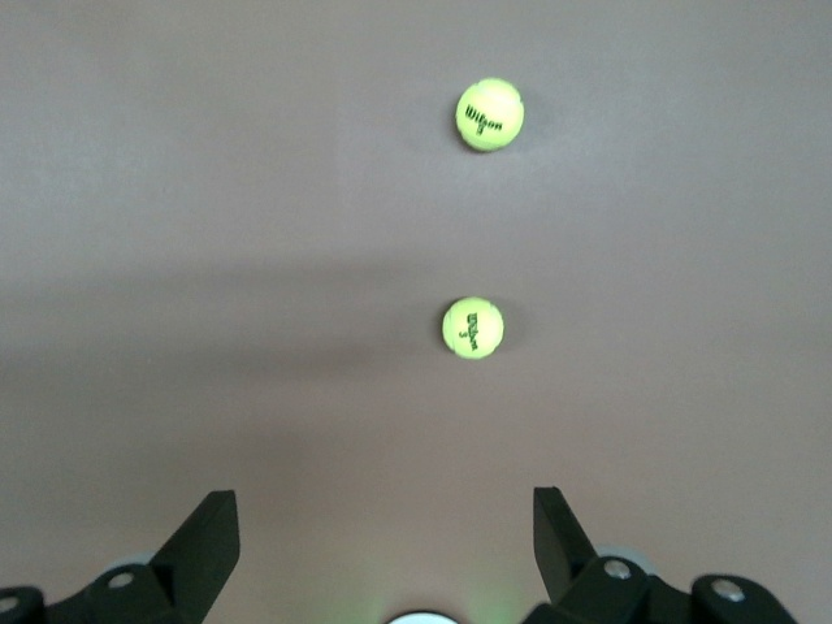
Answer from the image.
Q1. How about the tennis ball seen at column 489, row 109, does it exceed 4.3 cm across?
A1. yes

Q2. i need the depth for the tennis ball seen at column 489, row 109
Answer in cm.
A2. 50.0

